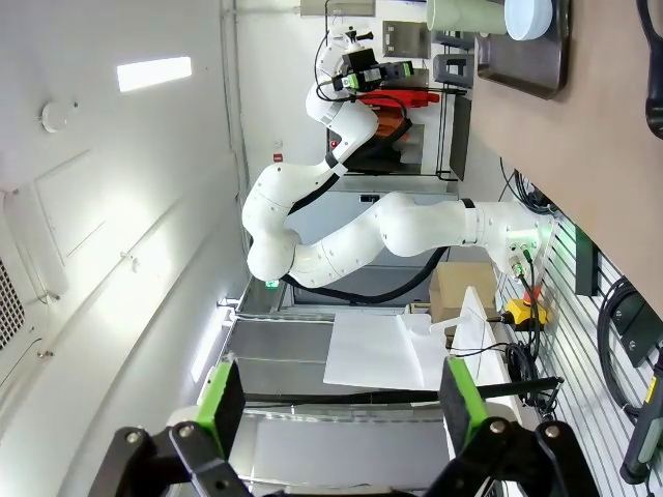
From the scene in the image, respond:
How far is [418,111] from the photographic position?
392.5 centimetres

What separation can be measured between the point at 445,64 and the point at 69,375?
150.93 inches

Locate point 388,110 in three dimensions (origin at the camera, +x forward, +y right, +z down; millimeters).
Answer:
(3819, 565, -1579)

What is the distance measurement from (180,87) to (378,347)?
8.626 feet

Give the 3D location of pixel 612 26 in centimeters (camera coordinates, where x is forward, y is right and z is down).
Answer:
(29.9, 33.1, -27.6)

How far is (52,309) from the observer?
1.41 meters

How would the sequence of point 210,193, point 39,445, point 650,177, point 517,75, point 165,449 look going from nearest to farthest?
point 165,449, point 650,177, point 517,75, point 39,445, point 210,193

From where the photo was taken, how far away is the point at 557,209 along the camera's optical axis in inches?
28.22

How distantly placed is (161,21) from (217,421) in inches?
118.17

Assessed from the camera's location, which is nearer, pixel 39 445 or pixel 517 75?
pixel 517 75

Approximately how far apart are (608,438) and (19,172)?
6.802 feet

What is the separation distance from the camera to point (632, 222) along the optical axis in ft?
1.07

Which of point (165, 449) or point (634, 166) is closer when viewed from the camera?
point (165, 449)

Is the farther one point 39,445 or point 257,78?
point 257,78

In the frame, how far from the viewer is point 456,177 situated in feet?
13.50

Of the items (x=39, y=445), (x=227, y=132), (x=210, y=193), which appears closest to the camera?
(x=39, y=445)

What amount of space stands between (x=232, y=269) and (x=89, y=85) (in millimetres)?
2709

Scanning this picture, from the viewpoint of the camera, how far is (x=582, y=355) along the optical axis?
613 mm

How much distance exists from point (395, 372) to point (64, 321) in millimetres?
1584

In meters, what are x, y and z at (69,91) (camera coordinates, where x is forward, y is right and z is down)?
(1.430, -1.347, -0.836)

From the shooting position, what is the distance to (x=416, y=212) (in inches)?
31.35

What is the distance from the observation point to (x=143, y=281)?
225.6 cm

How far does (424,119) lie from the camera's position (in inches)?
156.08
